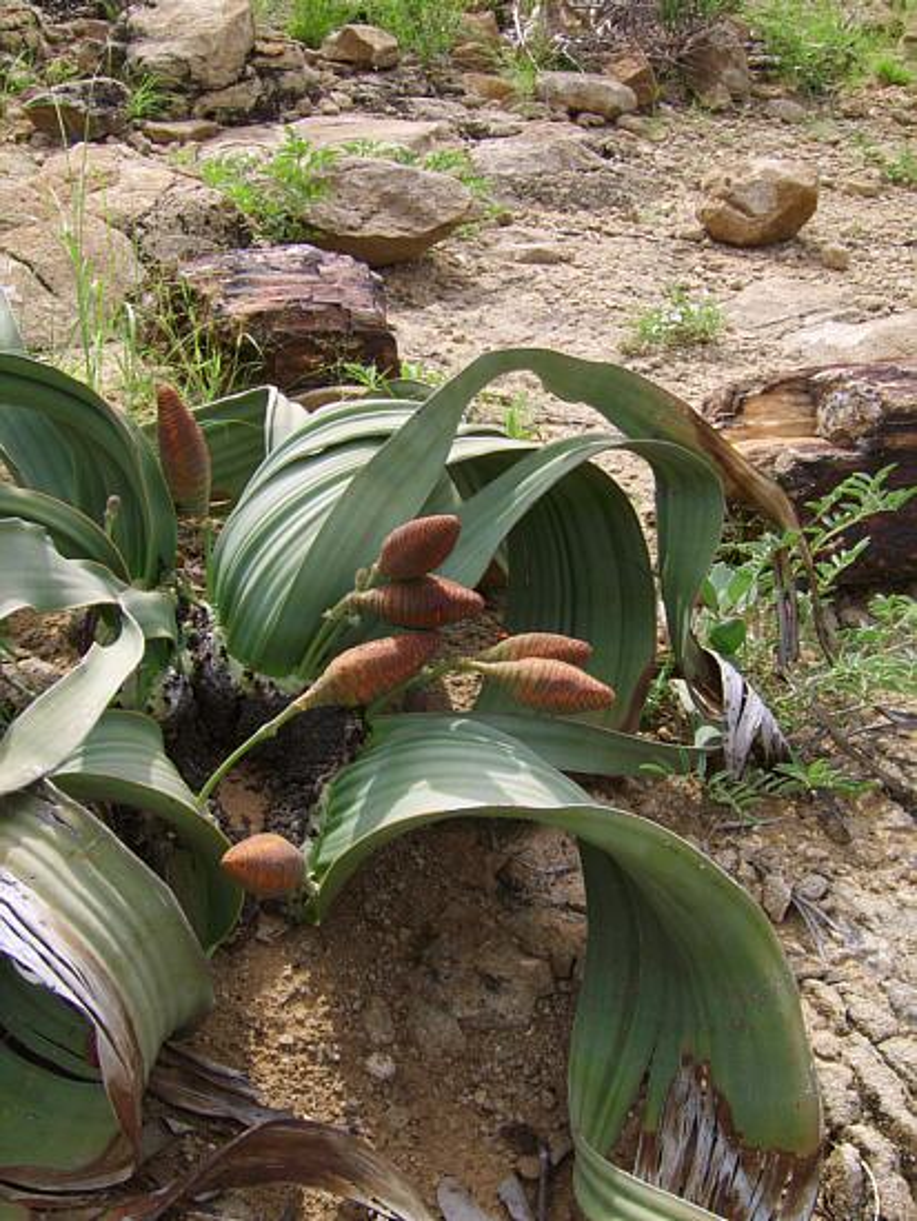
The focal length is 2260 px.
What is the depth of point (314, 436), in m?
2.281
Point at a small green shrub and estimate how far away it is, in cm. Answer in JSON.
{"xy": [274, 185], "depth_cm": 356.1}
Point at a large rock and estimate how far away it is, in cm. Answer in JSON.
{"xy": [294, 309], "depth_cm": 291.4}
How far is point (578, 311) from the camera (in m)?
3.573
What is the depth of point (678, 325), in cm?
343.1
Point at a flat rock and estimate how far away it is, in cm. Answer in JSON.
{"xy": [334, 134], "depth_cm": 404.7}
